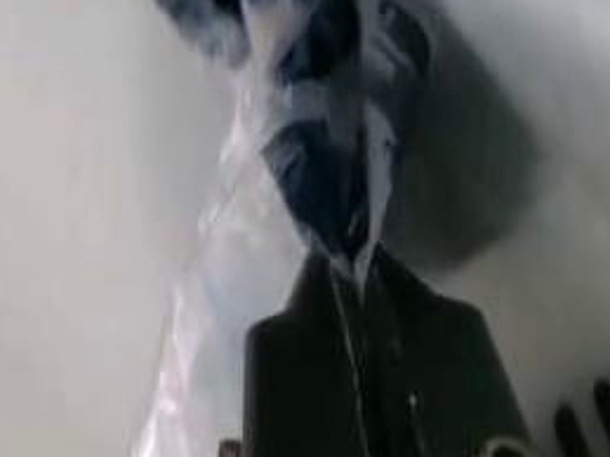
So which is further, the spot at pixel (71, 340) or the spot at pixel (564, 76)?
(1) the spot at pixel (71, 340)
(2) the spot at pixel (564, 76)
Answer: 1
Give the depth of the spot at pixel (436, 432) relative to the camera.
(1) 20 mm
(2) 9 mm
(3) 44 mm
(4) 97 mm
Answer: 4
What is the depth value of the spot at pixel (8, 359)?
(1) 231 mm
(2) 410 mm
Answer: 2
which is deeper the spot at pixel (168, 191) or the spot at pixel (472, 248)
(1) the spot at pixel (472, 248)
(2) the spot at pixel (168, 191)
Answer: 2
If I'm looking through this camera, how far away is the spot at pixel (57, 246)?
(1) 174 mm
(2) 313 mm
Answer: 2
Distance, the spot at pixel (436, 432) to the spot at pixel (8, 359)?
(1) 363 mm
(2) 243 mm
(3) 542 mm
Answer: 1
